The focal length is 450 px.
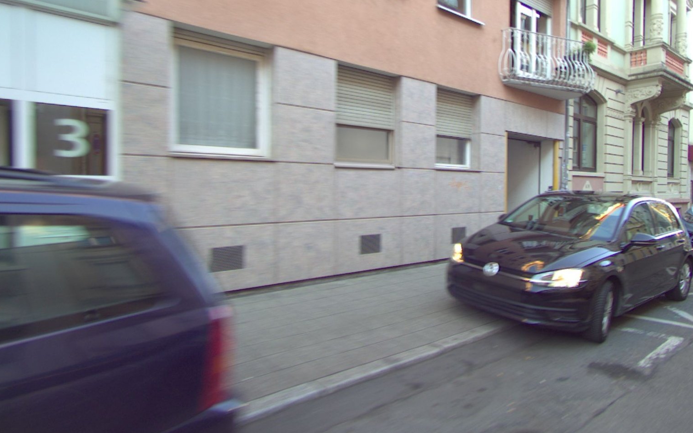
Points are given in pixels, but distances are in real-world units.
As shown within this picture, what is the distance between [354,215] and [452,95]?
3.26 metres

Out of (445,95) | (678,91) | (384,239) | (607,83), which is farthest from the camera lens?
(678,91)

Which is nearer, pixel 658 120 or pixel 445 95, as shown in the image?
pixel 445 95

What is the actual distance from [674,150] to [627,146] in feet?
18.8

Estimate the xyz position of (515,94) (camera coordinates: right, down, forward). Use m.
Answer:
(3.53, -2.44, 9.14)

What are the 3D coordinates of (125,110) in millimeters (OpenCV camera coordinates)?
(-2274, -1049, 4729)

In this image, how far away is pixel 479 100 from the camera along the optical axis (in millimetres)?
8522

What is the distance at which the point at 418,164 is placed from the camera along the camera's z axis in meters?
7.43

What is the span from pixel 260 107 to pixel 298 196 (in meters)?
1.23

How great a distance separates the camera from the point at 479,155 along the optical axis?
28.1ft

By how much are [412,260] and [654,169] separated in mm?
11659

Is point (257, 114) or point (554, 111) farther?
point (554, 111)

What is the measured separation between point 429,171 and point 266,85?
314 cm

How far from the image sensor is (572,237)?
472cm

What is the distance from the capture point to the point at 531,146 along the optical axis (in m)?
11.1

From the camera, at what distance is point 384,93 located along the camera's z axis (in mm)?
7216

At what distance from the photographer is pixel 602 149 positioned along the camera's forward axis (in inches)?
489

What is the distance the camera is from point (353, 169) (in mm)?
6583

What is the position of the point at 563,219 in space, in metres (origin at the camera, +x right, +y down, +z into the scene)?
(3.22, 0.04, 6.54)

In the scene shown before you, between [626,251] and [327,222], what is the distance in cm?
367

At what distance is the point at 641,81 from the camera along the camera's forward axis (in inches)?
497

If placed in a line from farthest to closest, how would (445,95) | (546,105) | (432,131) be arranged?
(546,105) > (445,95) > (432,131)

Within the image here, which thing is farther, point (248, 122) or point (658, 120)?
point (658, 120)
